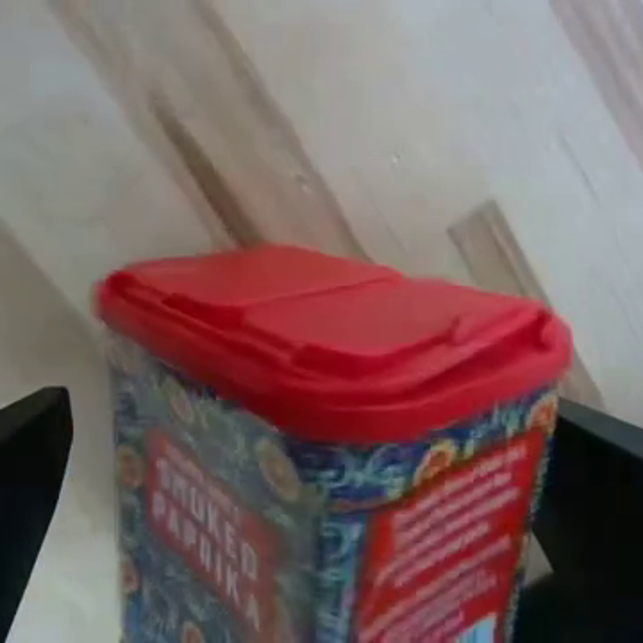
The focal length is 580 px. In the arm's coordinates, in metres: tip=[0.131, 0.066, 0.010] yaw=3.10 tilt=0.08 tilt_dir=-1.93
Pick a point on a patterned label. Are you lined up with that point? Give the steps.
Patterned label: pixel (338, 509)
Spot straight below the gripper: (295, 414)
Error right in the picture: about -0.001 m
Error up in the picture: about 0.011 m, after correcting for the viewing angle (in raw pixels, the point is below the landing spot)
Picture right, in the arm's axes = (cos(yaw), sin(yaw)) = (cos(3.10), sin(3.10)) = (-0.999, 0.042)
Picture up, in the arm's axes = (-sin(yaw), cos(yaw)) = (-0.042, -0.999)
Move = error right * picture right + error up * picture up = -0.001 * (-0.999, 0.042) + 0.011 * (-0.042, -0.999) = (0.001, -0.011) m
New position = tip + move = (0.131, 0.066) + (0.001, -0.011) = (0.132, 0.055) m
Distance to move = sqrt(0.001^2 + (-0.011)^2) = 0.011 m
Lined up (within 0.02 m)? 0.011 < 0.02, so yes
